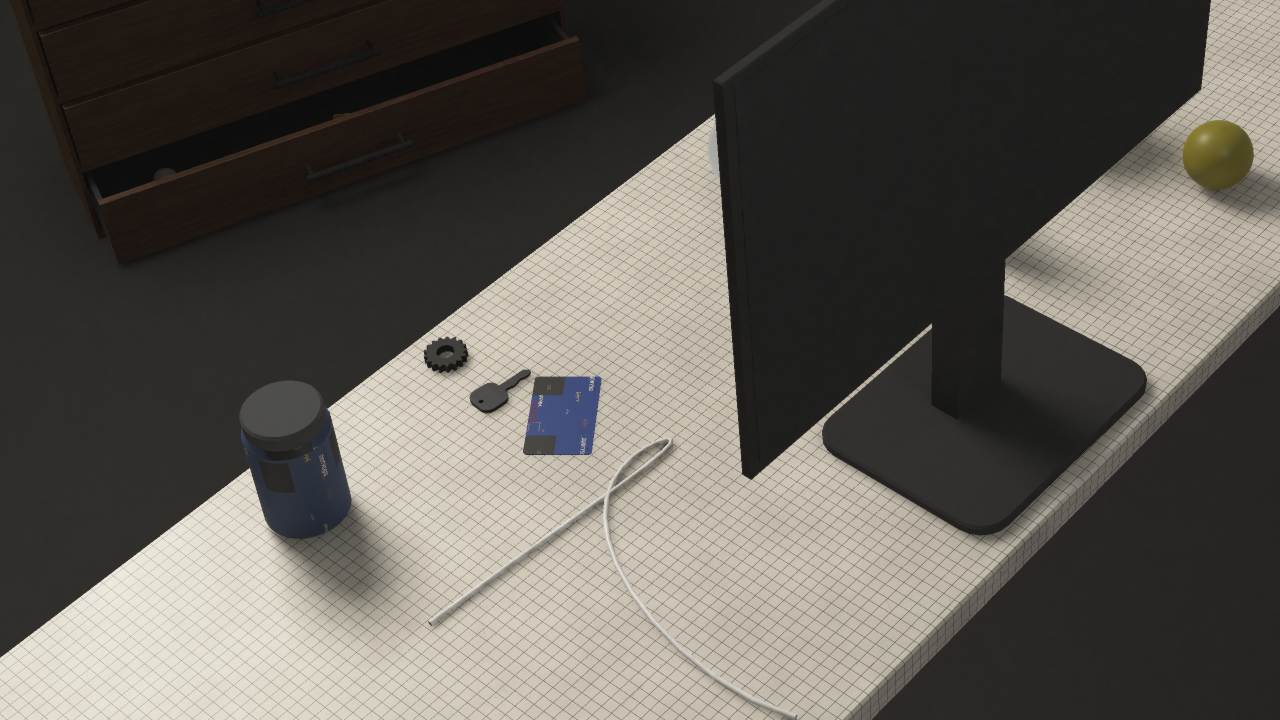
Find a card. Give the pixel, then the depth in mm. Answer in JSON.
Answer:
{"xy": [562, 415], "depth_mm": 1787}

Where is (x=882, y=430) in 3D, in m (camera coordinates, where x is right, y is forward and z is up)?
(0.186, 1.734, -0.054)

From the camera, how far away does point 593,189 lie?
3390 millimetres

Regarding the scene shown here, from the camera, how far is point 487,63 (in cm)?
362.4

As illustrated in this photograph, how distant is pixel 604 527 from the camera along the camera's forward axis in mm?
1694

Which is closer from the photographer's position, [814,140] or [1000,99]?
[814,140]

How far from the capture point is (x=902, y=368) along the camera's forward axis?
5.840ft

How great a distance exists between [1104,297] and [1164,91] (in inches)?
7.45

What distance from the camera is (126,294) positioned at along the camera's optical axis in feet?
10.85

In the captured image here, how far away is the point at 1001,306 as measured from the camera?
170.5 cm

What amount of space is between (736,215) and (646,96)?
2209 millimetres

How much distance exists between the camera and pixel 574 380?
181.4 cm

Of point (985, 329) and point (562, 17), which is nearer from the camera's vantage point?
point (985, 329)

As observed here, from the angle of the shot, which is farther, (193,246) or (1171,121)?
(193,246)

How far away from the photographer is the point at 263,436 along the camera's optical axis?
1641mm

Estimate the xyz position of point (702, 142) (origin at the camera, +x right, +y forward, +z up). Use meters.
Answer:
(0.056, 2.020, 0.194)

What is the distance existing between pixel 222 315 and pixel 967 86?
1.94 meters

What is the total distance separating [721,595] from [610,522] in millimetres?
112

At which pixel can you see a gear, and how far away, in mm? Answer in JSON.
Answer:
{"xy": [448, 361], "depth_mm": 1833}
